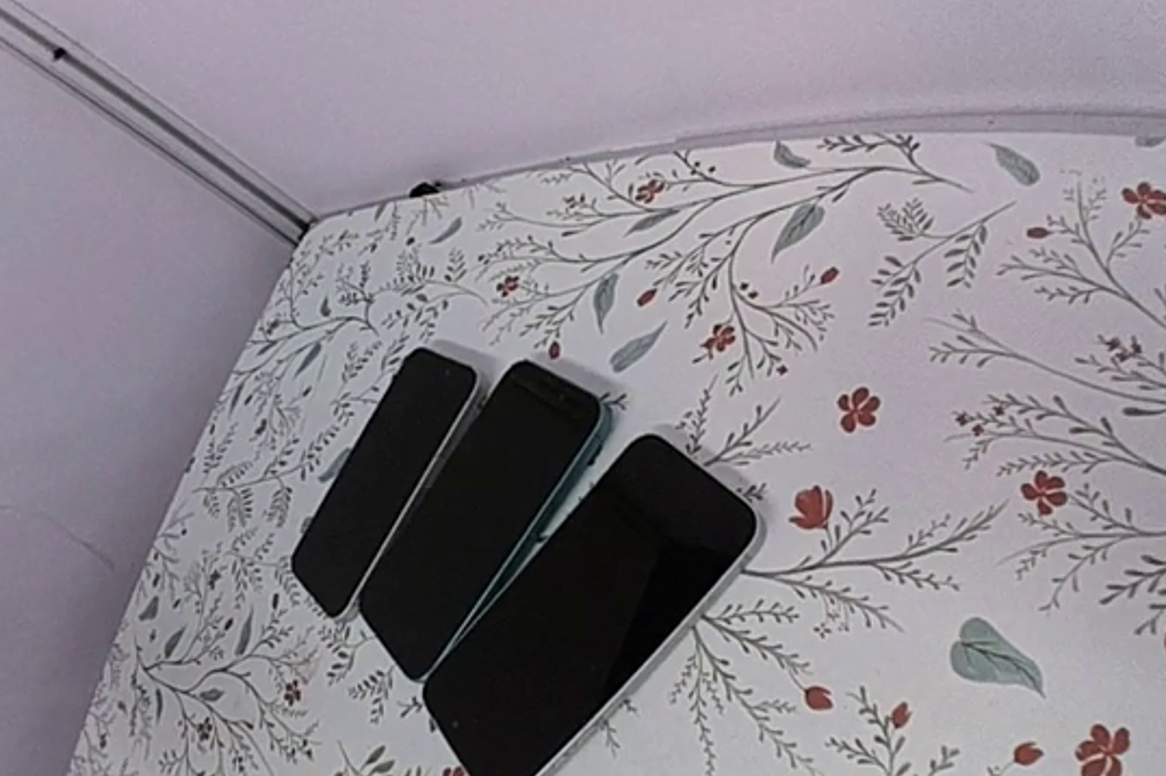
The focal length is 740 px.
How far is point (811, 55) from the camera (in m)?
0.271
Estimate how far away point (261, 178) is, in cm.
61.5
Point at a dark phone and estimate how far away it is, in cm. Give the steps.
Location: (631, 564)
Edge pixels: (462, 760), (710, 476)
Size in pixels = √((710 − 462)² + (760 − 476)²) = 377 px
True size ≈ 14.4 cm
Distance from the camera = focal length × true size ÷ size in pixels = 740 × 14.4 ÷ 377 = 28.3 cm
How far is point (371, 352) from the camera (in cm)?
45.6
